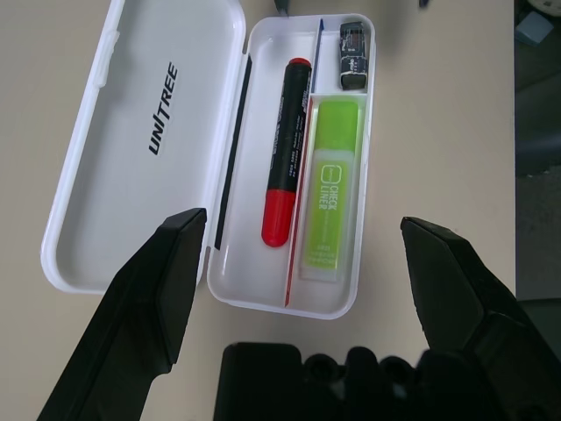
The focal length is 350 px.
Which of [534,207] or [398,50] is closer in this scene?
[398,50]

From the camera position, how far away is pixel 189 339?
208 mm

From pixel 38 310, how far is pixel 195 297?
0.378 feet

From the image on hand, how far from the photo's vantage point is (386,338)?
0.618 ft

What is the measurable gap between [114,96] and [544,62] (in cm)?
125.3

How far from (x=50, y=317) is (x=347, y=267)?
200 millimetres

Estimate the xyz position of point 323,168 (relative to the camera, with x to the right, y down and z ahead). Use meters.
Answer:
(0.026, -0.026, 0.207)

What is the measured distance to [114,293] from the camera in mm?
78

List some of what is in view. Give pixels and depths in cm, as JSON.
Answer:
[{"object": "light-green stick", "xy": [332, 188], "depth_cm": 20.3}, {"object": "tiny dark grey block", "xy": [352, 54], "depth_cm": 22.2}]

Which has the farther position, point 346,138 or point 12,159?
point 12,159

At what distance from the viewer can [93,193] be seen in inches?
6.05

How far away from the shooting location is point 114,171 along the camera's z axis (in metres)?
0.163

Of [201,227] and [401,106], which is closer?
[201,227]

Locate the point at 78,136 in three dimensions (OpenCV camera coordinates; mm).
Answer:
(-86, -32, 146)

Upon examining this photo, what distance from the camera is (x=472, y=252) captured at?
3.57 inches

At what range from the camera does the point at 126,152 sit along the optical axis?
17.0 centimetres

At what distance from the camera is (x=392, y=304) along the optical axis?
0.193 metres

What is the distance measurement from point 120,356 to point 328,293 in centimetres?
14.3
